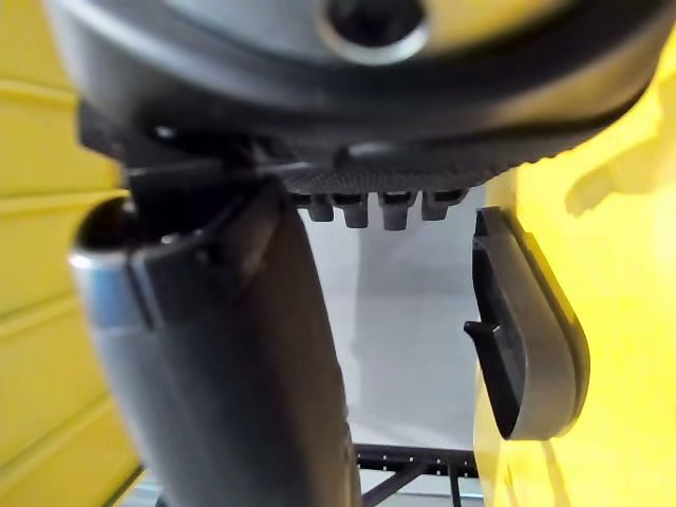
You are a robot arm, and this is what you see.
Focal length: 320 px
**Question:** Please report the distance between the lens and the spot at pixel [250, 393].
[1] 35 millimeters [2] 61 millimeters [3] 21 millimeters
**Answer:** 2

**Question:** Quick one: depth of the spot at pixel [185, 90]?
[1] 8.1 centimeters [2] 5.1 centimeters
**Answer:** 2

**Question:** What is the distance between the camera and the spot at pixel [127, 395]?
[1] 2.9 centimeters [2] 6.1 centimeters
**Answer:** 2

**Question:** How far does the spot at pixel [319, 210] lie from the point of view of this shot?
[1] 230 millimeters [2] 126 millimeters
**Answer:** 2

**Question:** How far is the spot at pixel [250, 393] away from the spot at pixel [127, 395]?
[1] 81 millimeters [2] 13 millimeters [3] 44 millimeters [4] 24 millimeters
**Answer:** 4

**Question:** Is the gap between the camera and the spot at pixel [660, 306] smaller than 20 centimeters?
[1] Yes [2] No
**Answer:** 1

